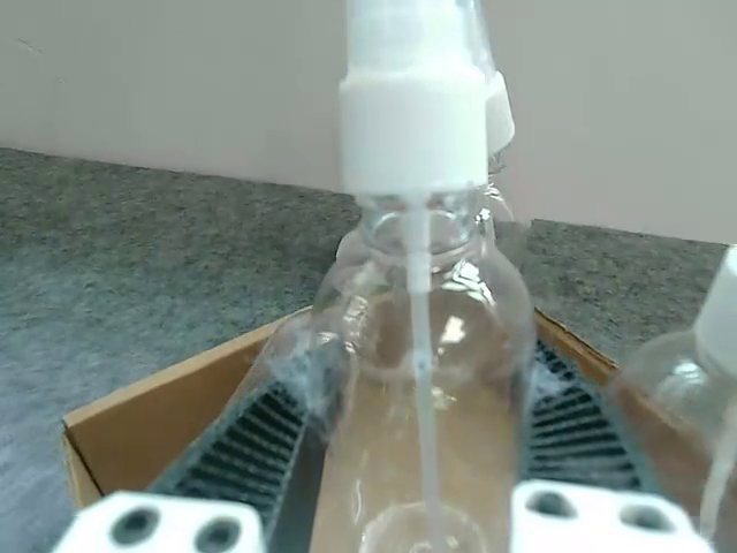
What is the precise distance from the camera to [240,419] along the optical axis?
0.311ft

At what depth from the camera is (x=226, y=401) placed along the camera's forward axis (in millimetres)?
176

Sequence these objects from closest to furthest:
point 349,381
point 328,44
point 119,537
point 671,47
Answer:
point 119,537 → point 349,381 → point 671,47 → point 328,44

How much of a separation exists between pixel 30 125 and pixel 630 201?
1.328ft

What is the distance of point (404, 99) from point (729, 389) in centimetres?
7.5

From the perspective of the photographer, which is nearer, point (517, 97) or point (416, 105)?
point (416, 105)

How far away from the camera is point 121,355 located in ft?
0.750

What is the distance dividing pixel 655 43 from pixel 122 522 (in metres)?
0.289

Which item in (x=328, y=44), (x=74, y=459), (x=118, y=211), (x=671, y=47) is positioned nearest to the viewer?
(x=74, y=459)

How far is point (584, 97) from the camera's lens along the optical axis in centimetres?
27.4

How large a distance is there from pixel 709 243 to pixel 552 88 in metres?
0.130

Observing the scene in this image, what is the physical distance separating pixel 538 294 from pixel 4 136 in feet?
1.289

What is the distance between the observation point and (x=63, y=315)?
249 mm

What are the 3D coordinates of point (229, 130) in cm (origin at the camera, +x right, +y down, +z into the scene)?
(-9.0, -9.4, 33.7)

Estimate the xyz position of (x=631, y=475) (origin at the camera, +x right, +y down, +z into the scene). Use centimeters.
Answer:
(3.9, 2.9, 7.7)

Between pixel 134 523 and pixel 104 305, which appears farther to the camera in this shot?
pixel 104 305

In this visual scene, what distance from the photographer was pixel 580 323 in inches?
9.75

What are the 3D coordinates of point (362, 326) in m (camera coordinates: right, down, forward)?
(-0.001, 0.009, 0.092)

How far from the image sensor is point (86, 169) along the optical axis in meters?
0.363

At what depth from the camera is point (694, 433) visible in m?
0.099

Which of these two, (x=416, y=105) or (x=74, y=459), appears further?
(x=74, y=459)

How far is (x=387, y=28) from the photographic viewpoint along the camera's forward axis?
0.083m
